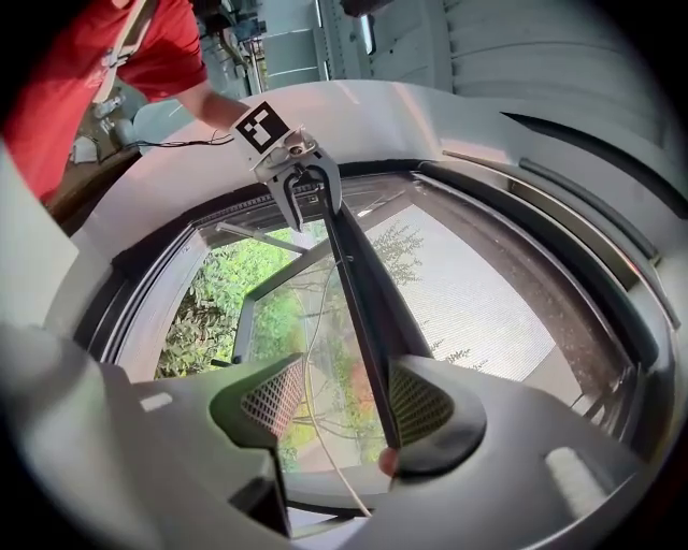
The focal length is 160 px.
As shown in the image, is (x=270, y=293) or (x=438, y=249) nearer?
(x=438, y=249)

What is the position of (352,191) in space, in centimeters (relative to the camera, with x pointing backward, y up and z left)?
(-45.6, 25.3, -2.8)

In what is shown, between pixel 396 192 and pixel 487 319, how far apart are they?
45.0 centimetres

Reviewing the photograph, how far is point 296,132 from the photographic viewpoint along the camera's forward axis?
163 millimetres

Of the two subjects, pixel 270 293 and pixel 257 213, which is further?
pixel 270 293

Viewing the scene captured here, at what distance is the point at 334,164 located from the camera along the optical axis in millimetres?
215

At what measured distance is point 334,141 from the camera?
373mm

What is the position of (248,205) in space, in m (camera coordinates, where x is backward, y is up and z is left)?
(-0.405, 0.200, 0.264)

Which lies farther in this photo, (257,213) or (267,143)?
(257,213)

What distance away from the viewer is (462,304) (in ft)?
0.88

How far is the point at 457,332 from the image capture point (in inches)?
9.66

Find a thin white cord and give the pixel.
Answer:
(334, 465)

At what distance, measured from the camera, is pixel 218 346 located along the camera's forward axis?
53.6 centimetres

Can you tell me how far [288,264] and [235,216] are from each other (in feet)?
0.82

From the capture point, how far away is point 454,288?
293 millimetres

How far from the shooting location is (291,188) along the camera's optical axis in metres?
0.23

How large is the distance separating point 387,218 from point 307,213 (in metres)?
0.26

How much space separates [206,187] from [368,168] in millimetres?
480
